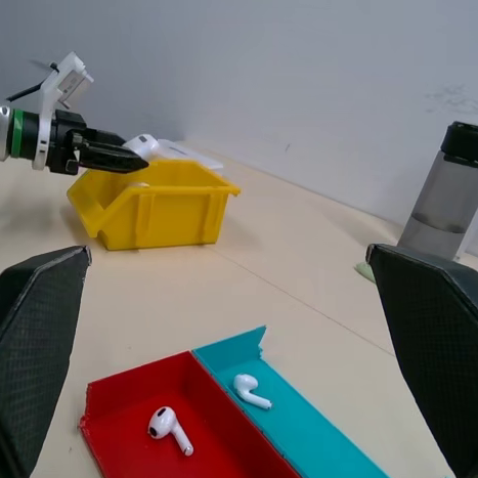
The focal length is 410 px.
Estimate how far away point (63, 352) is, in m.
0.083
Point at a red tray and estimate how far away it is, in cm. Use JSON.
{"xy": [232, 458], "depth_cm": 23.6}
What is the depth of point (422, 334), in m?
0.077
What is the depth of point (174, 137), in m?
0.940
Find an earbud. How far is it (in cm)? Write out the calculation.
Location: (246, 383)
Edges: (238, 374), (259, 406)
Apparent span = sqrt((259 - 238)**2 + (406 - 374)**2) = 38 px
True span ~ 2.6 cm
Distance from the camera = focal length * true span / apparent span = 410 * 2.6 / 38 = 28.1 cm
